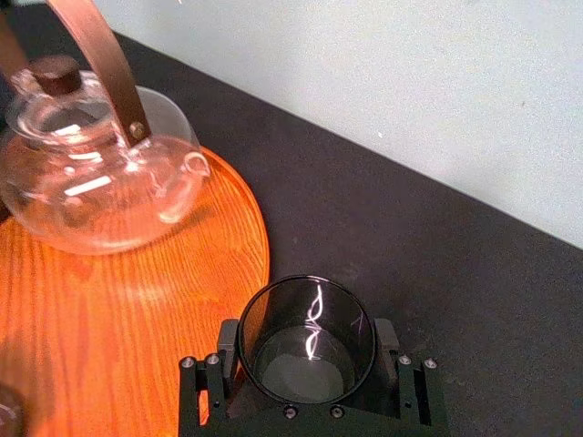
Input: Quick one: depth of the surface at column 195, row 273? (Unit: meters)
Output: 0.26 m
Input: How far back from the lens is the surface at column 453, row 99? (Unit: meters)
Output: 0.28 m
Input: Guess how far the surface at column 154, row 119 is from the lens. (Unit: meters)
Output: 0.25 m
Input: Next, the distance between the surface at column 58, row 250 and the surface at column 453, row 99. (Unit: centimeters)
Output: 33 cm
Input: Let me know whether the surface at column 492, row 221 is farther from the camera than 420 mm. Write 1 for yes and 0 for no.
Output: 0
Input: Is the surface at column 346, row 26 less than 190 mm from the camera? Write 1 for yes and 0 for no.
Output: 0
